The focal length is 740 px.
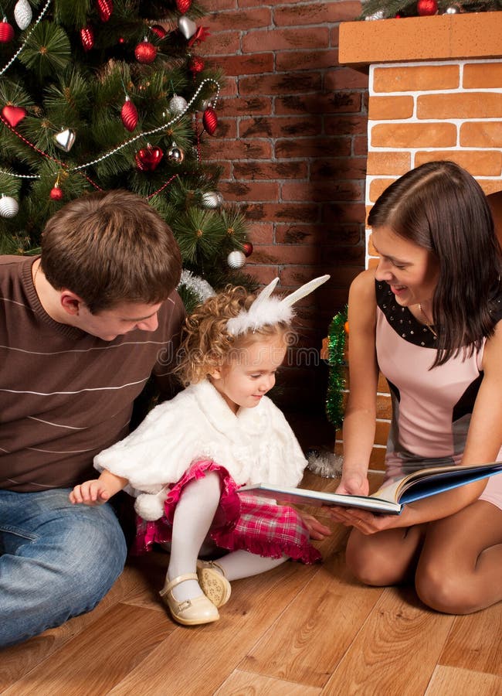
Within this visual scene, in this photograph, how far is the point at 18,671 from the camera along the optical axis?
4.10 feet

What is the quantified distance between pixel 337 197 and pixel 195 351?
1.44 metres

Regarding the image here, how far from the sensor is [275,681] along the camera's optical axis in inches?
48.6

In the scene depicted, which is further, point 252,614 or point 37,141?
point 37,141

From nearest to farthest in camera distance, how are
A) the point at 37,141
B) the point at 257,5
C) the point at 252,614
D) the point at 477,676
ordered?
1. the point at 477,676
2. the point at 252,614
3. the point at 37,141
4. the point at 257,5

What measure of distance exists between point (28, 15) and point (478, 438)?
55.7 inches

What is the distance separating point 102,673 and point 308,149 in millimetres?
2082

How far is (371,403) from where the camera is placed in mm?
1676

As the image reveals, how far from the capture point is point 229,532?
1586 millimetres

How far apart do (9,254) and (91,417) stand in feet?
1.96

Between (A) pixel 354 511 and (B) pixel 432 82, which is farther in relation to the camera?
(B) pixel 432 82

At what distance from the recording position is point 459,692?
1202 mm

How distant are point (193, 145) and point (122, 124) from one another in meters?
0.49

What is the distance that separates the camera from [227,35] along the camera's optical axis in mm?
2838

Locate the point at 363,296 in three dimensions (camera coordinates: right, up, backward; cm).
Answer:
(25, 12, -167)

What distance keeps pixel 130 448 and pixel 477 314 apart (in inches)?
28.7

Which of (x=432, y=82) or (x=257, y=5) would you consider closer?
(x=432, y=82)

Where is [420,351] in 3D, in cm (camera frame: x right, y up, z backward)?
(36, -1, -157)

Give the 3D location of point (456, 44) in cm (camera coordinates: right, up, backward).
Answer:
(57, 84, -203)

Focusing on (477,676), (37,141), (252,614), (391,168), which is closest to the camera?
(477,676)

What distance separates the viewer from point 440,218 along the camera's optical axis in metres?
1.34

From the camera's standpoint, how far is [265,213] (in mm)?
2908

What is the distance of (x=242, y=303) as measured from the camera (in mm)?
1575
